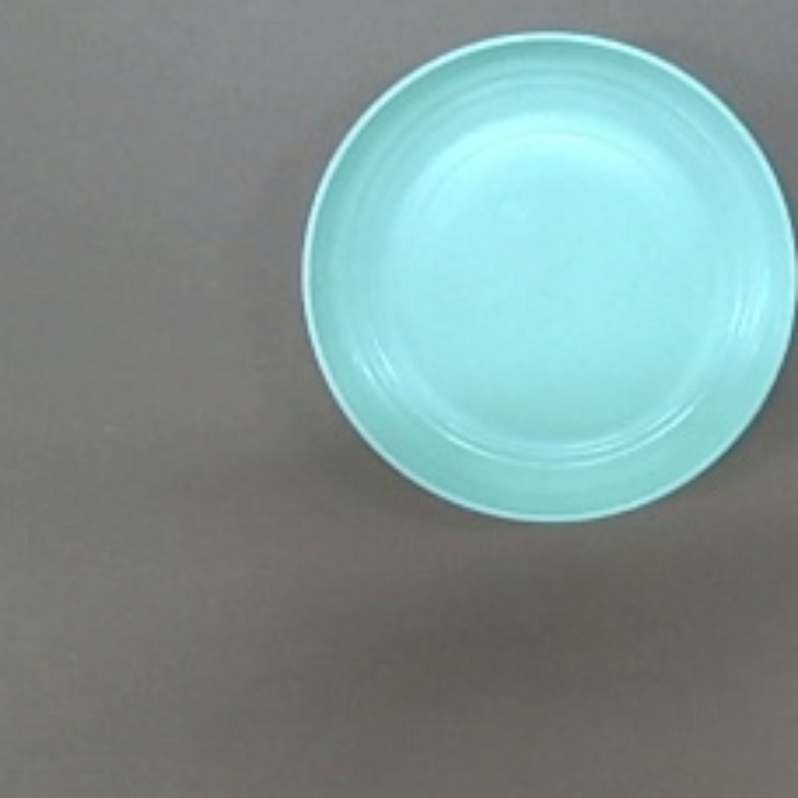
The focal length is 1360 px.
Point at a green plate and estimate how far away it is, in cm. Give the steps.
Pixel: (547, 260)
Endpoints: (306, 276), (796, 276)
Apparent size = 796 − 306 = 490 px
True size ≈ 19.6 cm
Depth = focal length × true size ÷ apparent size = 1360 × 19.6 ÷ 490 = 54.4 cm
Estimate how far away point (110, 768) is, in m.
0.610
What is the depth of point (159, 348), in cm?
57.0
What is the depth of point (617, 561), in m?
0.595
